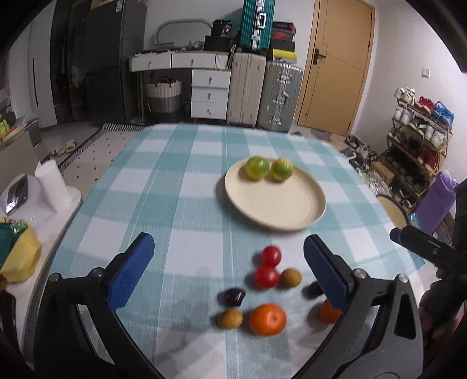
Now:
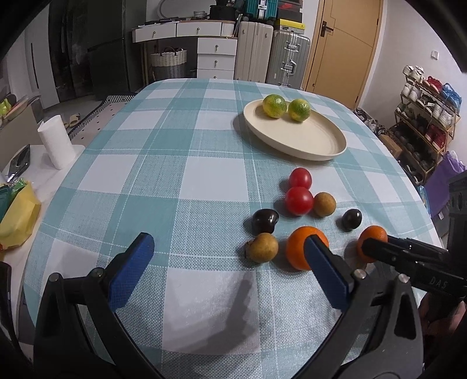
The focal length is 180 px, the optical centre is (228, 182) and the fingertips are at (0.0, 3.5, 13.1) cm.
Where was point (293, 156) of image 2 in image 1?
[269, 227]
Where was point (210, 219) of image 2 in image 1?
[190, 291]
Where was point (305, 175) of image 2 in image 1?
[275, 253]
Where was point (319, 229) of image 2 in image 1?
[279, 305]
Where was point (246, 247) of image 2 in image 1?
[217, 318]
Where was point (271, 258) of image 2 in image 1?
[237, 327]
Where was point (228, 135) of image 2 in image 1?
[209, 205]
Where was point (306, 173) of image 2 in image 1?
[277, 251]
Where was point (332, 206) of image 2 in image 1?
[298, 280]
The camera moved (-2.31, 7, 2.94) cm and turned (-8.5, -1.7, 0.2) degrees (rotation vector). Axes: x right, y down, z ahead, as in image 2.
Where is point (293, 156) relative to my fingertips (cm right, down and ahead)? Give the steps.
Same point in image 1: (269, 227)
Lens distortion: too large to triangulate
Depth ≈ 25.8 cm
Right of the camera ≈ 9.8 cm
Down from the camera ≈ -4.0 cm
From the fingertips = (right, down, depth) − fingertips = (9.8, -4.0, 25.8) − (0.0, 3.5, 13.1) = (9.8, -7.5, 12.7) cm
If I closed now, would that point be between the fingertips? no
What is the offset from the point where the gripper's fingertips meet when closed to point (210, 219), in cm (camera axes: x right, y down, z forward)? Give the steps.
Same point in image 1: (190, 291)
Lens distortion: too large to triangulate
Depth ≈ 18.2 cm
Right of the camera = (x − centre x) × depth / focal length = (210 − 228) × 18.2 / 180 = -1.8 cm
Down from the camera = (y − centre y) × depth / focal length = (219 − 182) × 18.2 / 180 = 3.7 cm
From the fingertips = (right, down, depth) − fingertips = (-1.8, 3.7, 18.2) − (0.0, 3.5, 13.1) = (-1.8, 0.2, 5.1) cm
If I closed now, would that point be between the fingertips? no
